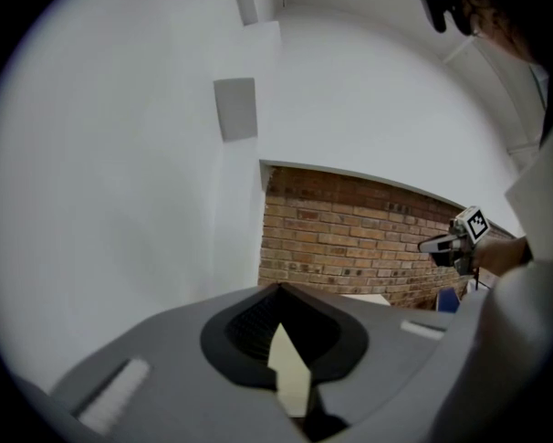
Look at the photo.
Tell me the distance between the camera and the surface at <341, 183>.
(a) 0.675 metres
(b) 3.970 metres
(c) 1.218 metres
(d) 2.199 metres
=> a
Can you tell how far the surface at <176, 121> is from the camera?
(a) 1.123 metres
(b) 0.257 metres
(c) 0.538 metres
=> b
What's the depth to the surface at <341, 202>?
(a) 0.193 metres
(b) 0.102 metres
(c) 0.685 metres
(d) 0.363 metres
=> c
Camera-to-surface at <375, 107> range?
(a) 0.121 metres
(b) 0.928 metres
(c) 0.470 metres
(d) 0.238 metres
=> c
How far into the scene is the surface at <235, 255>, counting from the camera?
(a) 0.342 metres
(b) 0.541 metres
(c) 0.216 metres
(d) 0.857 metres
=> b
